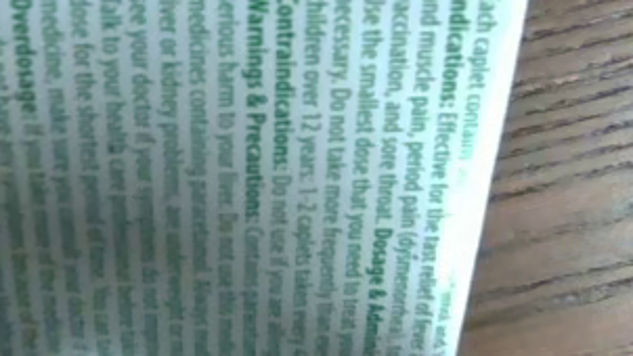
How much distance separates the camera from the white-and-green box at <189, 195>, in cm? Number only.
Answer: 5.6
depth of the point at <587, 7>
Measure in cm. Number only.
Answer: 8.5
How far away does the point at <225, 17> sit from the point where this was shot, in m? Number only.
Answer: 0.050
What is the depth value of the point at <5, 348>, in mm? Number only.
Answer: 60
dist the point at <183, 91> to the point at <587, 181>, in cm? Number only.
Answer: 6.5
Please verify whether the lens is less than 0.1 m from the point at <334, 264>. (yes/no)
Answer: Yes.
